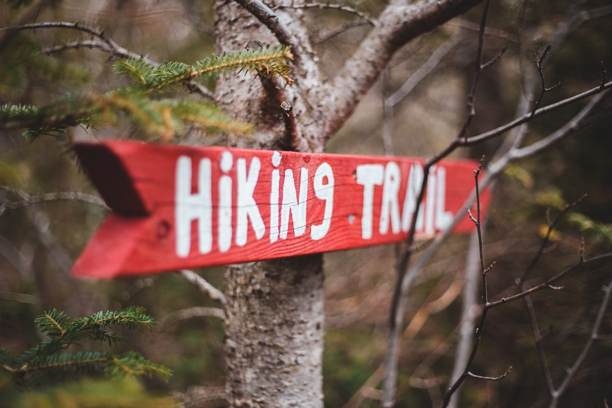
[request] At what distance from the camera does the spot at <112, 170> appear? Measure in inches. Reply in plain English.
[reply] Estimated at 8.8 inches.
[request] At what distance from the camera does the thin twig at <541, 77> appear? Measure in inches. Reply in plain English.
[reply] Estimated at 14.4 inches.
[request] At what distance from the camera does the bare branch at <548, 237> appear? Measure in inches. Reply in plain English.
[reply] Estimated at 15.7 inches.
